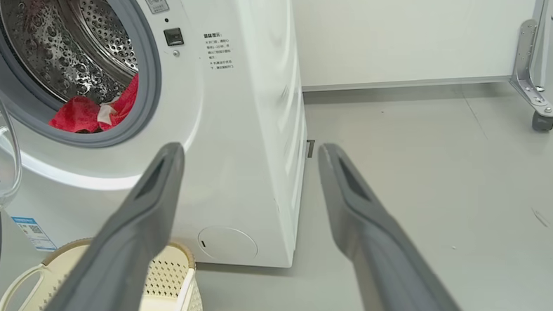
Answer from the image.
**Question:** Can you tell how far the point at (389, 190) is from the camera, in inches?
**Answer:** About 31.8 in.

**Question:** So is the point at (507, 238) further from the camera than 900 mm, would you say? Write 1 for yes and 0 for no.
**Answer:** 0

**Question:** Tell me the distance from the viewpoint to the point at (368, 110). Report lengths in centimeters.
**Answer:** About 110.4 cm.

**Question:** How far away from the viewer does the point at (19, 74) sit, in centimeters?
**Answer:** About 52.6 cm.

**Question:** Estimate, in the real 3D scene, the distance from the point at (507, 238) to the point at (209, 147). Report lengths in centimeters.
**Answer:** About 57.5 cm.

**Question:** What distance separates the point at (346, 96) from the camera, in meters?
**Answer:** About 1.192 m.

